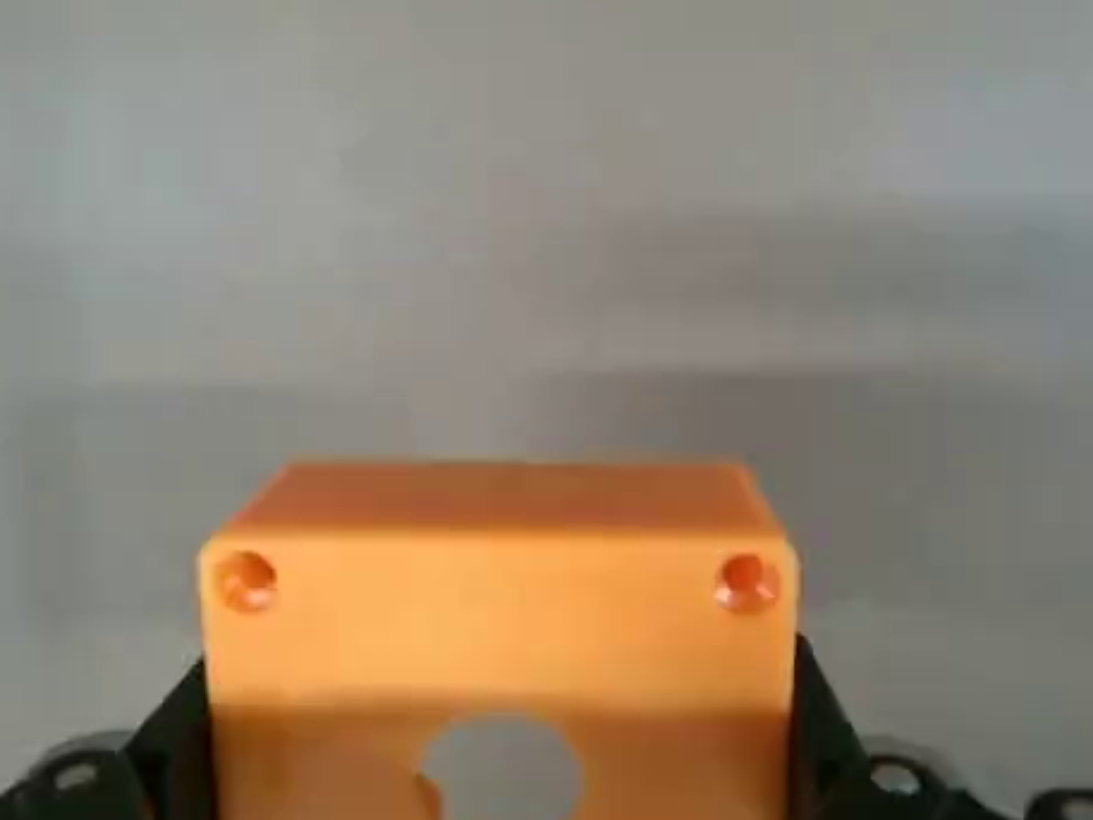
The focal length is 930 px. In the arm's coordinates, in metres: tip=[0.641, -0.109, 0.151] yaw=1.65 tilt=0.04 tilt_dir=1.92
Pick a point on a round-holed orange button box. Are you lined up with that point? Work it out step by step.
Round-holed orange button box: pixel (498, 670)
Where the gripper would land: (531, 453)
Error right in the picture ≈ -0.002 m
Error up in the picture ≈ 0.015 m (measured in the arm's xy plane; from this camera angle, the point appears below the landing spot)
Picture right, in the arm's axes = (cos(yaw), sin(yaw)) = (cos(1.65), sin(1.65)) = (-0.079, 0.997)
Picture up, in the arm's axes = (-sin(yaw), cos(yaw)) = (-0.997, -0.079)
Move = error right * picture right + error up * picture up = -0.002 * (-0.079, 0.997) + 0.015 * (-0.997, -0.079) = (-0.015, -0.003) m
New position = tip + move = (0.641, -0.109) + (-0.015, -0.003) = (0.626, -0.112) m
Distance to move = sqrt((-0.015)^2 + (-0.003)^2) = 0.015 m
Lined up (within 0.02 m)? 0.015 < 0.02, so yes
